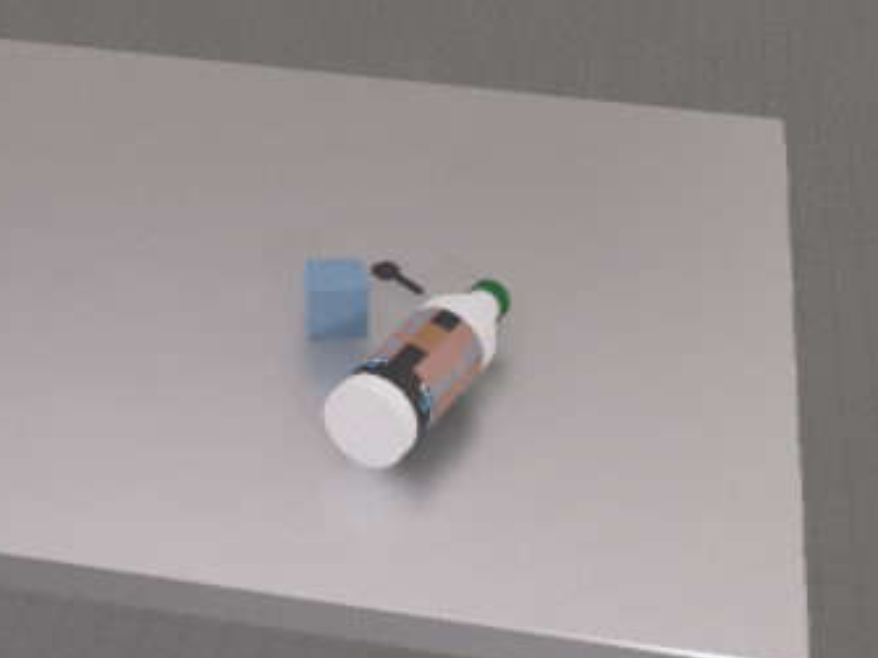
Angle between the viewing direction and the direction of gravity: 57°
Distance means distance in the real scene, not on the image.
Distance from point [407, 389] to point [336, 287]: 146 mm
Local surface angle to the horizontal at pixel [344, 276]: 2°
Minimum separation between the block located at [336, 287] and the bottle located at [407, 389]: 40 mm
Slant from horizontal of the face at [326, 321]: 90°
